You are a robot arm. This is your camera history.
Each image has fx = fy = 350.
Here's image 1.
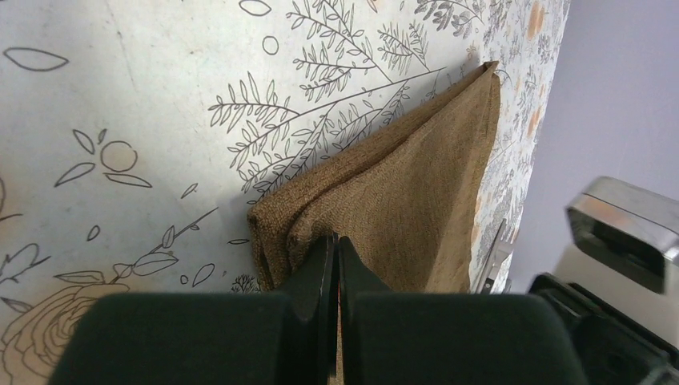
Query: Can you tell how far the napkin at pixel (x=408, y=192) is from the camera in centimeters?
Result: 19.7
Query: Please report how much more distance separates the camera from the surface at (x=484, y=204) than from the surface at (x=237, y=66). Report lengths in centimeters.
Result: 29.4
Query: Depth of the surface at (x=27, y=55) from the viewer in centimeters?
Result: 6.4
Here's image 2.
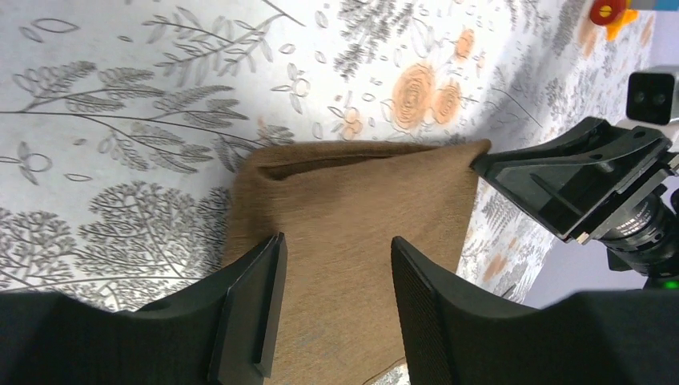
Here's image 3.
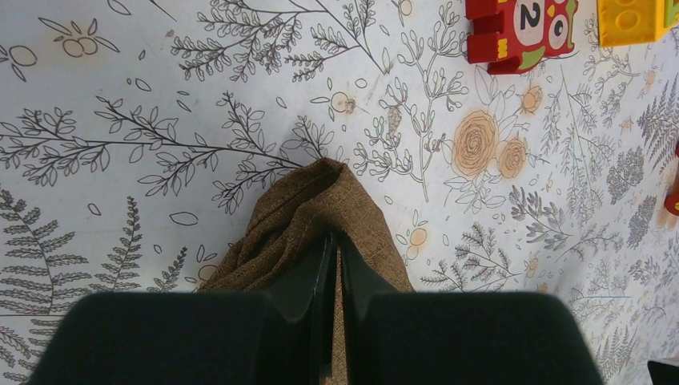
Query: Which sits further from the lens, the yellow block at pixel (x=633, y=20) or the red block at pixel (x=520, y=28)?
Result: yellow block
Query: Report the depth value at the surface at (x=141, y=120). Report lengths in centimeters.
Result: 11.9
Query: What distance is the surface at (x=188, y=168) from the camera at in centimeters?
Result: 13.1
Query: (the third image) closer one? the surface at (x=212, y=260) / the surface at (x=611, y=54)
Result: surface at (x=212, y=260)
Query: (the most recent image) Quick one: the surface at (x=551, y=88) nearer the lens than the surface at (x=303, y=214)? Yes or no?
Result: no
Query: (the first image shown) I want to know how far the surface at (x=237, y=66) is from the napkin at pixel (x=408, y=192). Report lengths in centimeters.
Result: 12.5
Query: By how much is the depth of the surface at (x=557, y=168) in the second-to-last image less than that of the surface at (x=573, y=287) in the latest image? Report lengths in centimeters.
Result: 6.9
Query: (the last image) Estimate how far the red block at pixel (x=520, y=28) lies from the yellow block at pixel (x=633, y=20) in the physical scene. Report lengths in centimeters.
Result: 11.2
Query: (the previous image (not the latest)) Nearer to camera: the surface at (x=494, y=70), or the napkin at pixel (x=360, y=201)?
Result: napkin at pixel (x=360, y=201)
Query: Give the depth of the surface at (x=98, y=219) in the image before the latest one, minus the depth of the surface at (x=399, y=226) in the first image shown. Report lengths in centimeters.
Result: -7.8
